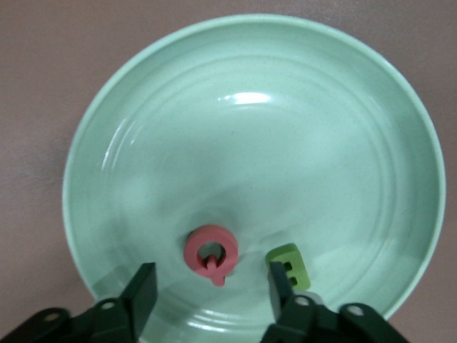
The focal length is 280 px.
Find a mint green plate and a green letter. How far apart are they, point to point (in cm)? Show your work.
Mint green plate: at (285, 128), depth ≈ 15.6 cm
Green letter: at (291, 266), depth ≈ 17.0 cm
Gap in the image plane ≈ 8.3 cm
Depth gap = 17.0 − 15.6 = 1.4 cm
Total distance = √(gap in the image plane² + depth gap²) = √(8.3² + 1.4²) = 8.4 cm
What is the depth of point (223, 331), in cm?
17.9
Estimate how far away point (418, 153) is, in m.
0.143
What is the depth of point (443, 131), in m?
0.160
